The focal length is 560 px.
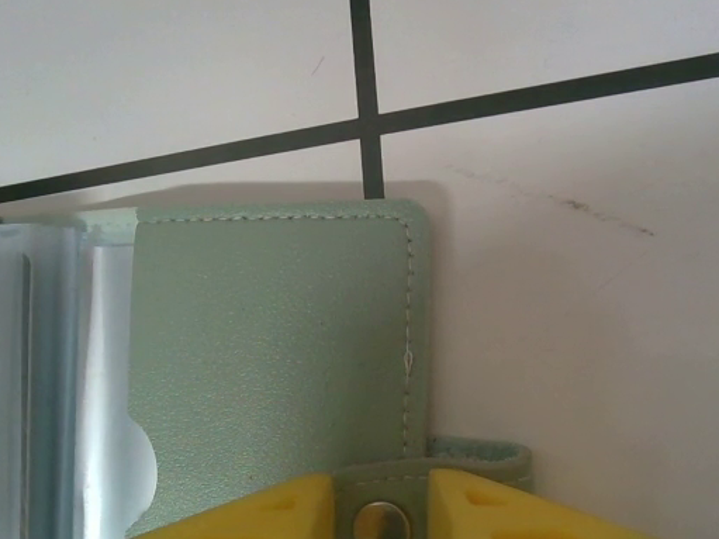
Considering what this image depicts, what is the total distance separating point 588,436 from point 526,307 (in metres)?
0.024

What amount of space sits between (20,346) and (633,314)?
0.117m

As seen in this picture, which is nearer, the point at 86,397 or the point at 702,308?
the point at 702,308

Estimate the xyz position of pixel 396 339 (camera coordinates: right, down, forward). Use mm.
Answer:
(6, 12, 96)

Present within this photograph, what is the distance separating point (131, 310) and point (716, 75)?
4.43 inches

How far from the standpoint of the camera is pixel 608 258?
3.59 inches

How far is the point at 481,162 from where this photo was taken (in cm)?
9.9

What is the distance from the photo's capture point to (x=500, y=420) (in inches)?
3.72

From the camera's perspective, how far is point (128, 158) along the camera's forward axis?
0.402 ft

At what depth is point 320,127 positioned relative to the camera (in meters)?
0.109

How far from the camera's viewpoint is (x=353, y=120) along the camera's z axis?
107 millimetres

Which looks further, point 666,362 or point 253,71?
point 253,71

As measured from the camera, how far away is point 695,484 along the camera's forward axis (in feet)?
0.277

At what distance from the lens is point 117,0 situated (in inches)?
4.99

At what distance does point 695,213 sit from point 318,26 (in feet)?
0.250

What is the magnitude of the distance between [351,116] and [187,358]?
0.183ft

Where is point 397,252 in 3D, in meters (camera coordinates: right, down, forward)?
(0.007, -0.003, 0.099)

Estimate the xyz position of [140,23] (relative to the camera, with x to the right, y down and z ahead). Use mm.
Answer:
(-48, -54, 124)

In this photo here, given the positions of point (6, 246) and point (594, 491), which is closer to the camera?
point (594, 491)

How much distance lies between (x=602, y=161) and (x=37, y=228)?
0.111 m

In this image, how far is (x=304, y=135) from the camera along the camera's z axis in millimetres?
110
